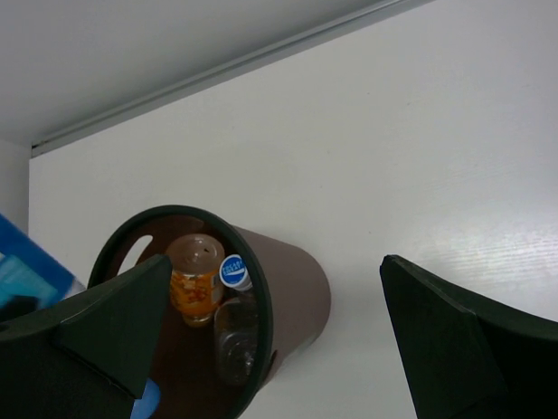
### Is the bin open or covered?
The bin is open, with its contents visible.

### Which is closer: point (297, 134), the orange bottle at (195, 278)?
The orange bottle at (195, 278)

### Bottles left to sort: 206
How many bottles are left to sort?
206 bottles

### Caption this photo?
A gripper hovers over a white surface beside a brown bin holding discarded bottles.

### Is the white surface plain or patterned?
The white surface is plain, with a soft sheen of reflected light.

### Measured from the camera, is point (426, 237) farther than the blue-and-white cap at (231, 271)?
Yes

